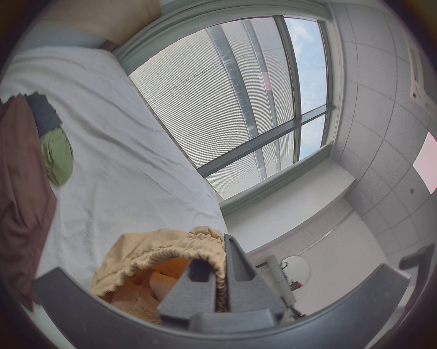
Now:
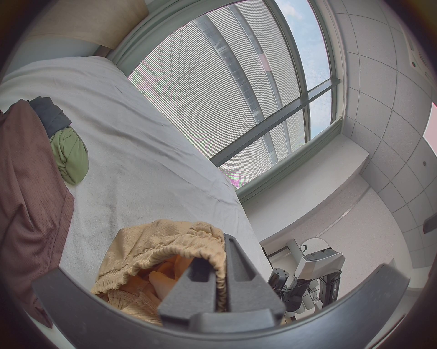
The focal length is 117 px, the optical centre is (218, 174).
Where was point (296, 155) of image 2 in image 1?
[283, 174]
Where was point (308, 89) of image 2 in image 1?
[303, 113]
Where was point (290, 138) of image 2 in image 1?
[281, 156]
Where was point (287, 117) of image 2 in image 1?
[280, 136]
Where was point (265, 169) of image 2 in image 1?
[250, 185]
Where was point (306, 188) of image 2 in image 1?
[290, 208]
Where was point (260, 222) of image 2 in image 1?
[240, 236]
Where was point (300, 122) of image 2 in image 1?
[292, 142]
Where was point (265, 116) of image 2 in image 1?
[259, 132]
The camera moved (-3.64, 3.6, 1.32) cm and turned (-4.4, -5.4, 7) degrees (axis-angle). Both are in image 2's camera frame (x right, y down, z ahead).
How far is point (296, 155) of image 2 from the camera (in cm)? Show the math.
In image 1: (283, 174)
Lens distortion: too large to triangulate
Depth ≈ 172.4 cm
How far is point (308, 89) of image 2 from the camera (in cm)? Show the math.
In image 1: (303, 113)
Lens distortion: too large to triangulate
Depth ≈ 123.6 cm
